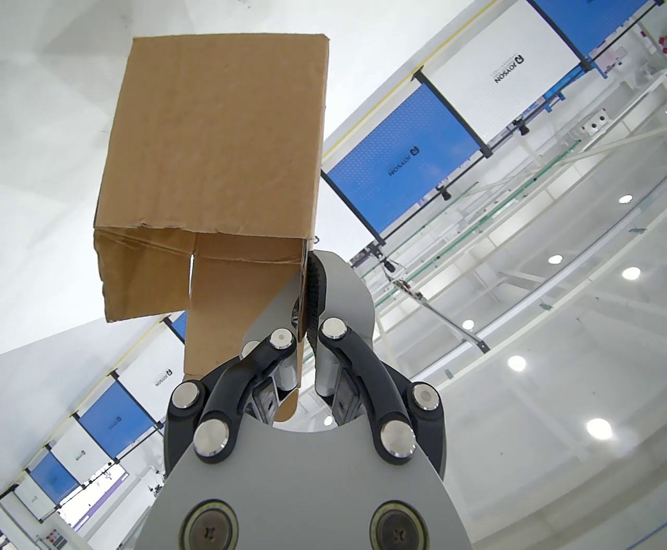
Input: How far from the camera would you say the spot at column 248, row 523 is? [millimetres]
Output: 43
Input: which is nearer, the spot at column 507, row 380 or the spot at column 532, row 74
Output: spot at column 532, row 74
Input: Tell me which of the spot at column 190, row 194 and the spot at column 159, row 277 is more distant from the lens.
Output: spot at column 159, row 277
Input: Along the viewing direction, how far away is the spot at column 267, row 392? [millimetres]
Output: 77
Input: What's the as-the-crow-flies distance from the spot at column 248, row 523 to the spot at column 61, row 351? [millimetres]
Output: 2989
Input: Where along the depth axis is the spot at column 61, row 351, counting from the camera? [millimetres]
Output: 2025
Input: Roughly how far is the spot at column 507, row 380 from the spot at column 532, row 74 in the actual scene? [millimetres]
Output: 3747
